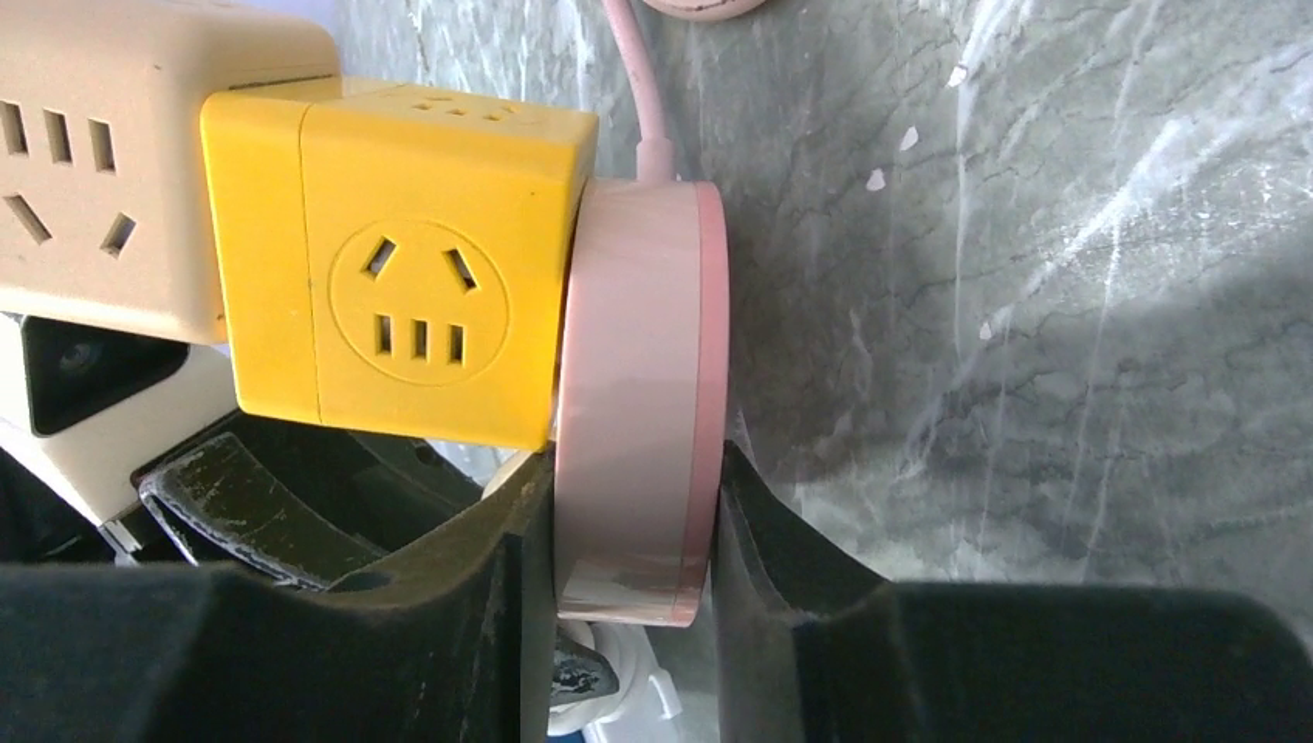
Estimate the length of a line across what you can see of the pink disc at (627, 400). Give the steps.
True span ≈ 2.8 cm
Endpoints: (559, 394), (725, 409)
Apparent span = √((725 − 559)² + (409 − 394)²) = 167 px
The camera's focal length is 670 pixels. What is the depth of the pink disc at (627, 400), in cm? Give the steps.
Distance = focal length × true span / apparent span = 670 × 2.8 / 167 = 11.2 cm
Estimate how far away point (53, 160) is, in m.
0.106
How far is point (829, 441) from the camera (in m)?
0.162
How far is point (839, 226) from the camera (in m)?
0.141
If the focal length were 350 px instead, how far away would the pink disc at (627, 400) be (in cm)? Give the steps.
Distance = focal length × true span / apparent span = 350 × 2.8 / 167 = 5.9 cm
